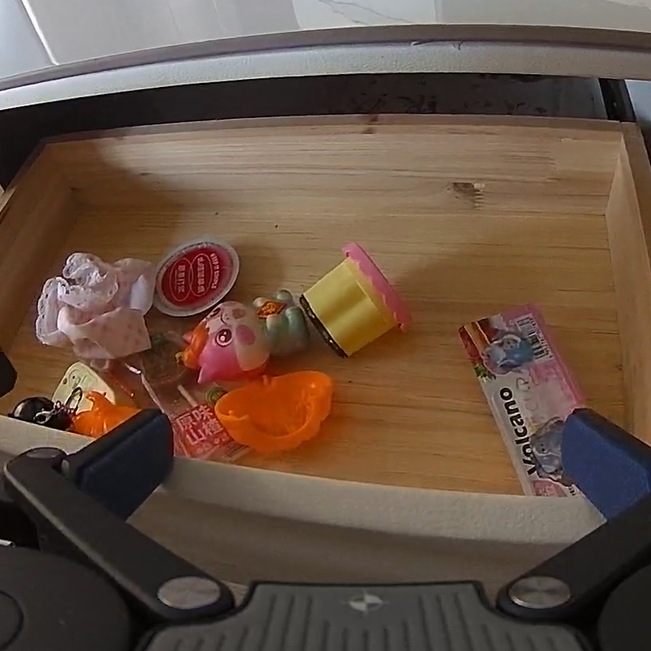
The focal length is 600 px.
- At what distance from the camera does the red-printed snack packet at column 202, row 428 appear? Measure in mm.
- about 286 mm
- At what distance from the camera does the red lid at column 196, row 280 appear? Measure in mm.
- about 353 mm
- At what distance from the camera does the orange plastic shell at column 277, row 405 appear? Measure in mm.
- about 285 mm
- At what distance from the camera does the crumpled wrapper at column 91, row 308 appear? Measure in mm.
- about 315 mm
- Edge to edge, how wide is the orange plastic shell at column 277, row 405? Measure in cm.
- about 5.5 cm
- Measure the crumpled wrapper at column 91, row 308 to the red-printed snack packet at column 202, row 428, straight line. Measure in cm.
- about 10.0 cm
